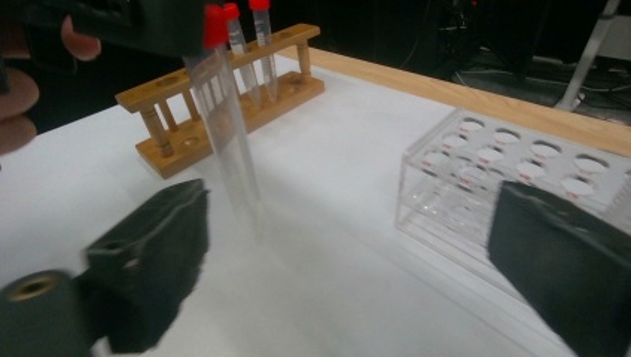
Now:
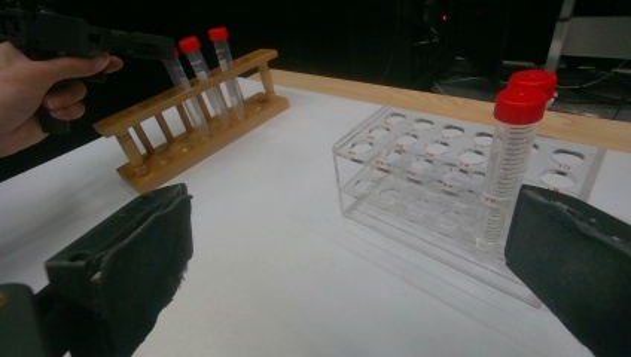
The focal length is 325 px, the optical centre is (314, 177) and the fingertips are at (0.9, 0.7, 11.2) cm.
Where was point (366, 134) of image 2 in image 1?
[440, 141]
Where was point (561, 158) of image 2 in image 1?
out of view
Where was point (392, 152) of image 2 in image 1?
[472, 166]
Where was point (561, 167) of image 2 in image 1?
out of view
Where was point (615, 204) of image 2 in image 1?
out of view
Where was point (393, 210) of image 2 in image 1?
[461, 231]
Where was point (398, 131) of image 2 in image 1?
[477, 142]
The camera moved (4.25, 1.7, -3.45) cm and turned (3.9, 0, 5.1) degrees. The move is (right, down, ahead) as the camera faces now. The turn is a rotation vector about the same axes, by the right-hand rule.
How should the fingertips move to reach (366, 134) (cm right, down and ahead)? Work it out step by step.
In image 1: (440, 141)
Lens distortion: small
With the camera's turn undone = (440, 141) rotated by (-3.9, 0, -5.1) degrees = (437, 152)
Disparity in x = 437 − 366 = 71 px
Pixels from centre = 437 − 314 = 123 px
Depth = (focal length × move right − pixels from centre × move ahead) / disparity = (325 × 4.25 − 123 × (-3.45)) / 71 = (1381.25 − (-424.35)) / 71 = 1805.6 / 71 = 25.4 cm
Right of the camera = (x − centre x) × depth / focal length = (366 − 314) × 25.4 / 325 = 4.1 cm
Down from the camera = (y − centre y) × depth / focal length = (134 − 177) × 25.4 / 325 = -3.4 cm
Offset = (right, down, depth) − fingertips = (4.1, -3.4, 25.4) − (0.9, 0.7, 11.2) = (3.2, -4.1, 14.2) cm
Is that point where the fingertips would close? no
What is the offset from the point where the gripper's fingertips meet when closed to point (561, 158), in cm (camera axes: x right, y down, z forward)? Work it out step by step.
In image 1: out of view, so can't triangulate
Depth ≈ 19.8 cm
Right of the camera ≈ 15.2 cm
Down from the camera ≈ -1.2 cm
Offset = (right, down, depth) − fingertips = (15.2, -1.2, 19.8) − (0.9, 0.7, 11.2) = (14.3, -1.9, 8.6) cm
Is that point where the fingertips would close? no
